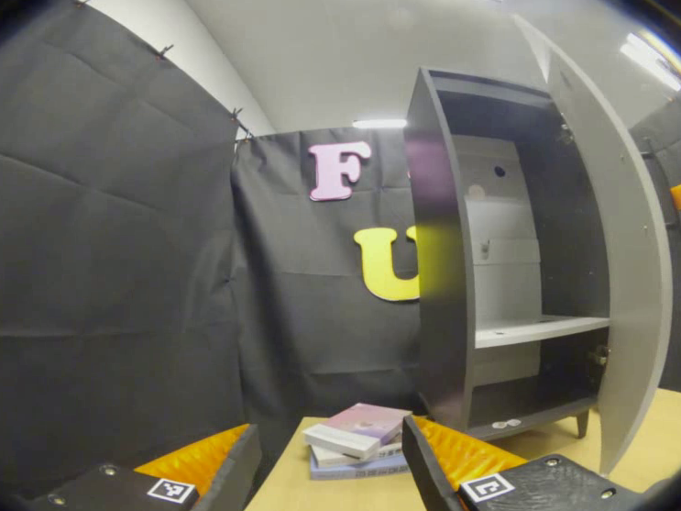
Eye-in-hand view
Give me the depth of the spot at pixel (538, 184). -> Roughly 72.5 centimeters from the viewpoint.
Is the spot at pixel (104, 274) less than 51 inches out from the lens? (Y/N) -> Y
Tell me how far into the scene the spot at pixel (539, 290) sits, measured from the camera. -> Roughly 73.0 centimeters.
